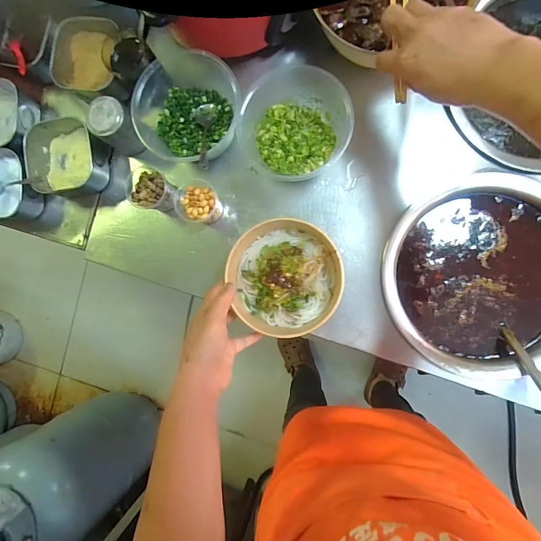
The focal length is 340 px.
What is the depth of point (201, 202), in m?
0.458
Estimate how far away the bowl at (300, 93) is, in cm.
44.8
